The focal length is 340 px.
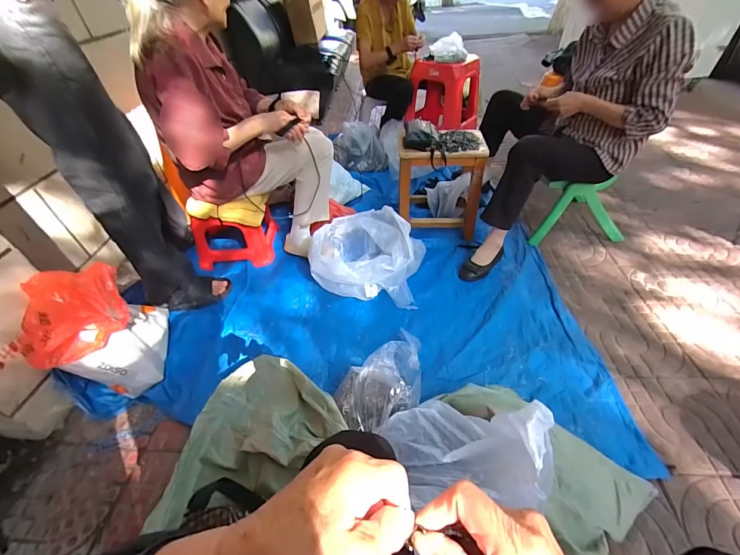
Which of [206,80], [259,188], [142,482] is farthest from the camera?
[259,188]

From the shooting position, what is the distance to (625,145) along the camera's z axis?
1.10m

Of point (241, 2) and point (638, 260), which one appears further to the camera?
point (241, 2)

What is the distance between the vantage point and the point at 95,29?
4.165 ft

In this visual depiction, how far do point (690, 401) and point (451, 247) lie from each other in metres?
0.83

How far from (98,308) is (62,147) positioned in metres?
0.39

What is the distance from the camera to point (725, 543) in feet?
2.16

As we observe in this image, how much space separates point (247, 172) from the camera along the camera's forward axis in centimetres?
115.8

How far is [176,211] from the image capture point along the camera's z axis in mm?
1352

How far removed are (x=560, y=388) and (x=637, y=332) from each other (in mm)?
341

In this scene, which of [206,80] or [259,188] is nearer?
[206,80]

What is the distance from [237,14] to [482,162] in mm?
1744

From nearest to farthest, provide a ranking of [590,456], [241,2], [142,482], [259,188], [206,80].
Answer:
[590,456], [142,482], [206,80], [259,188], [241,2]

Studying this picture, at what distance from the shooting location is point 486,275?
1.27 metres

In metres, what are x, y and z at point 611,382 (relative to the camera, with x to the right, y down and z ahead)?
(0.650, 0.284, 0.920)

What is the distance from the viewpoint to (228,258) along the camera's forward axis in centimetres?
135.7

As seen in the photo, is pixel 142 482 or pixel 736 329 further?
pixel 736 329

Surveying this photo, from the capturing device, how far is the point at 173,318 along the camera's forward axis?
1.17 metres

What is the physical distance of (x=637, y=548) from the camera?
66.4cm

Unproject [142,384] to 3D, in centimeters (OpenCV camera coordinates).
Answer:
(-63.0, 29.7, 94.8)

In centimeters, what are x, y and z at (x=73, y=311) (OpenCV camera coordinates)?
(-69.9, 8.0, 80.7)

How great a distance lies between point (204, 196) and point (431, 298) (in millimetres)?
870

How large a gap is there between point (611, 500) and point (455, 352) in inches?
18.70
